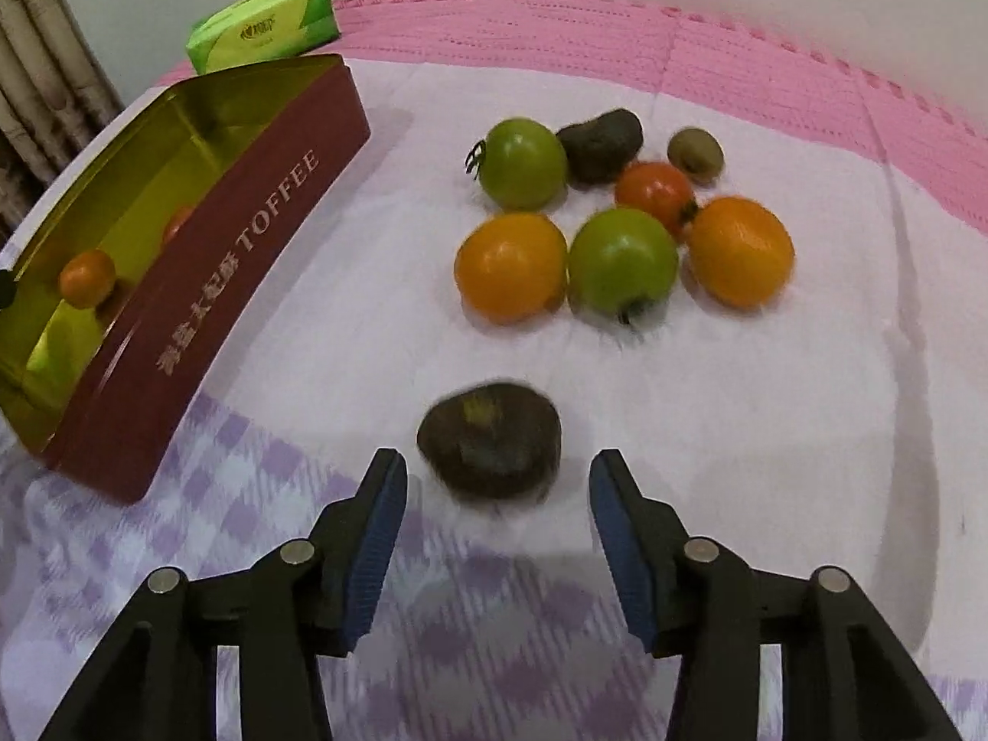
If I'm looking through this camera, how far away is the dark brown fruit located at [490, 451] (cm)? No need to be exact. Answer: 11 cm
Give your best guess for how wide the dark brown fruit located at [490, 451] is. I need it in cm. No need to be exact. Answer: 4 cm
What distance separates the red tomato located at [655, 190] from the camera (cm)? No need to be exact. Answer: 16 cm
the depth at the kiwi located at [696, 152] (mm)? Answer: 178 mm
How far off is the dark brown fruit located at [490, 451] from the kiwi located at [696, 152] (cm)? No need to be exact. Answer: 15 cm
